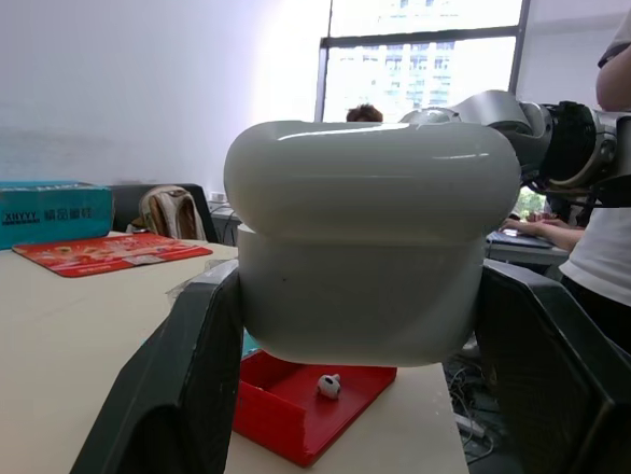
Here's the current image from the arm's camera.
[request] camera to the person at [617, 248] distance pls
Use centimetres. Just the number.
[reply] 83.2
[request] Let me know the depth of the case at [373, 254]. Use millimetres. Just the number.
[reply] 84
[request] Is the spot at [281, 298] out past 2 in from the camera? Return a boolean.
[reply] true
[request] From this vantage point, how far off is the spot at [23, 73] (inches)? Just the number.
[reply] 32.0
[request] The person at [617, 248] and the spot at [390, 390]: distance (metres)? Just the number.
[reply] 0.725
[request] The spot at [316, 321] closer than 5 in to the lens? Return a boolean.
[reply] true
